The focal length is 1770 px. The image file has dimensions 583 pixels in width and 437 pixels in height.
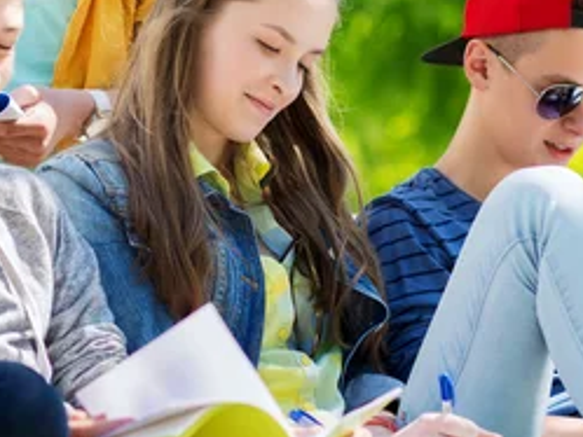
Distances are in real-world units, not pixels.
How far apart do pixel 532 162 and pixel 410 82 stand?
303 inches

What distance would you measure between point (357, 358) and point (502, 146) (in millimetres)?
676

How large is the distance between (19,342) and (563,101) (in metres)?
1.53

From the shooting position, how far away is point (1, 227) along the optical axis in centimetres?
291

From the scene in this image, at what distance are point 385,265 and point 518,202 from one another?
0.61 metres

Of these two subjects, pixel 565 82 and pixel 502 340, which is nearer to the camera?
pixel 502 340

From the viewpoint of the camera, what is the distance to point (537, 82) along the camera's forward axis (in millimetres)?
3923

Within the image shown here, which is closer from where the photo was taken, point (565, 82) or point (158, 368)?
point (158, 368)

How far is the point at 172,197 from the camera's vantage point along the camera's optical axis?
3254mm

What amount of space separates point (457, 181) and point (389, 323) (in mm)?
444

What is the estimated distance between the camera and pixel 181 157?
3.32 m

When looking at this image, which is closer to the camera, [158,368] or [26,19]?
[158,368]

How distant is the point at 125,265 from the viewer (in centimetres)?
322

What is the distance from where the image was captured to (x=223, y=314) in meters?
3.30

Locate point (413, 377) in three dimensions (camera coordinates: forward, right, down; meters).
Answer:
(3.35, 0.23, 0.30)

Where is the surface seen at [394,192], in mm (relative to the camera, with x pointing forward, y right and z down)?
(3870, 226, -57)

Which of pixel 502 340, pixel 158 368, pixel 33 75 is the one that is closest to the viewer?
pixel 158 368

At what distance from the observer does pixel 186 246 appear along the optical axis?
127 inches

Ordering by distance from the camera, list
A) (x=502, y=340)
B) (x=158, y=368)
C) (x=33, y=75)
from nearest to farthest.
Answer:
(x=158, y=368) < (x=502, y=340) < (x=33, y=75)

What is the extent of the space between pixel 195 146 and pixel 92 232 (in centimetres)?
31

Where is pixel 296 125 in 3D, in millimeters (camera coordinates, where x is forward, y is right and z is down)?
(3606, 10, -191)

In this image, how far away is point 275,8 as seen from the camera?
335 centimetres

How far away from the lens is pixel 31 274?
9.57ft
